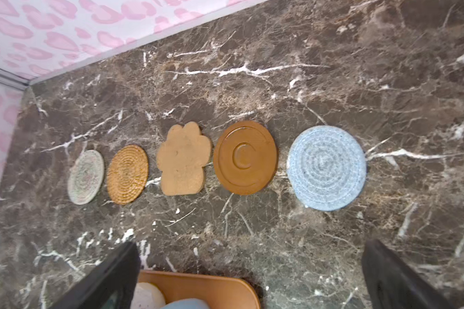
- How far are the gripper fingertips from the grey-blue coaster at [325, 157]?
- 25.1 centimeters.
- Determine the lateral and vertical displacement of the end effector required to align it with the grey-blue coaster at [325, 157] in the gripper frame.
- 10.9 centimeters right, then 9.9 centimeters down.
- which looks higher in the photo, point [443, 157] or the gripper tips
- Point [443, 157].
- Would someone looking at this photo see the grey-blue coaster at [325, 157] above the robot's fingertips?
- Yes.
